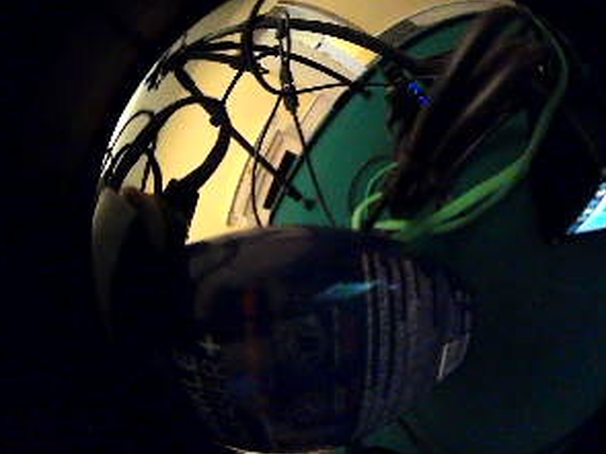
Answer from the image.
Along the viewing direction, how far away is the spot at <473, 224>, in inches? 3.4 inches
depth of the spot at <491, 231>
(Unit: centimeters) 6.9 centimeters
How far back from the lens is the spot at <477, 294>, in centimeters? 7.0 centimeters
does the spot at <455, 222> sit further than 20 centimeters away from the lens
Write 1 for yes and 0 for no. 0
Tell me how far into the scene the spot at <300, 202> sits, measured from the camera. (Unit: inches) 20.9 inches
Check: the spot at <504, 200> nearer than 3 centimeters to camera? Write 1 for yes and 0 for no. 0
